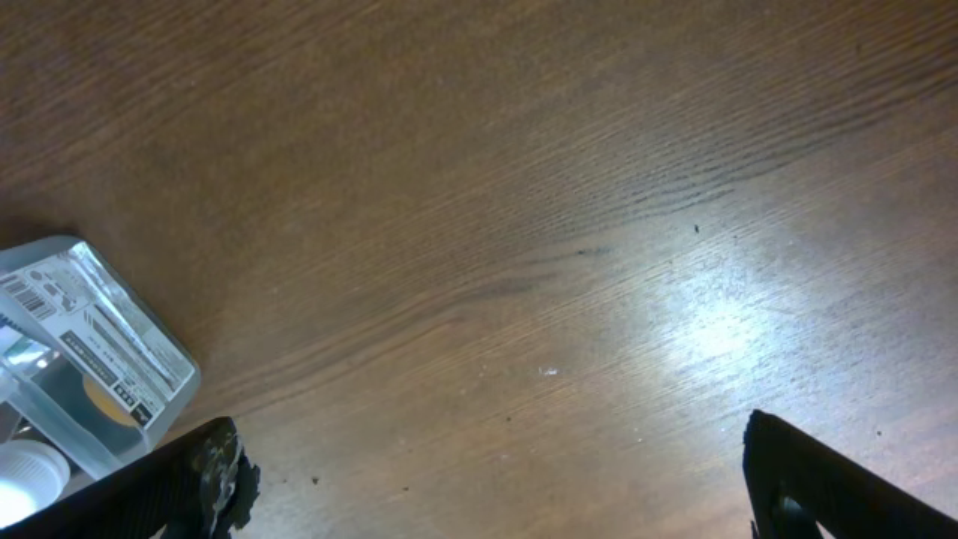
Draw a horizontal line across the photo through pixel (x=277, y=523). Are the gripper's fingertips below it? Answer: no
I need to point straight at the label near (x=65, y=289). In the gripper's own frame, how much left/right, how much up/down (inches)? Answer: left 7.7, down 1.3
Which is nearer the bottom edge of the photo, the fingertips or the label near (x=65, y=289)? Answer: the fingertips
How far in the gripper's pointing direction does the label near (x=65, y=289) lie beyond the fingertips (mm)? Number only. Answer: 131
